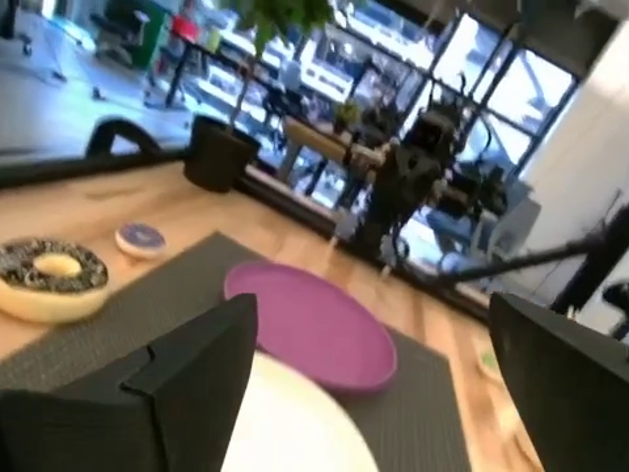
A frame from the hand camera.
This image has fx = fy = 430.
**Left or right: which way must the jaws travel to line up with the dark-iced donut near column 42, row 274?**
left

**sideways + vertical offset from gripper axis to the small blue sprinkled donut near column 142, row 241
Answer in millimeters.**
left 213 mm, down 94 mm

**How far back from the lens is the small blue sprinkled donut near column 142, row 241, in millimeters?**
roughly 434 mm

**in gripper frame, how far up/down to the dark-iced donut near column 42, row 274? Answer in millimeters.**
down 70 mm

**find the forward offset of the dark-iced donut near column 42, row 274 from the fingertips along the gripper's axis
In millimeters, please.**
roughly 177 mm

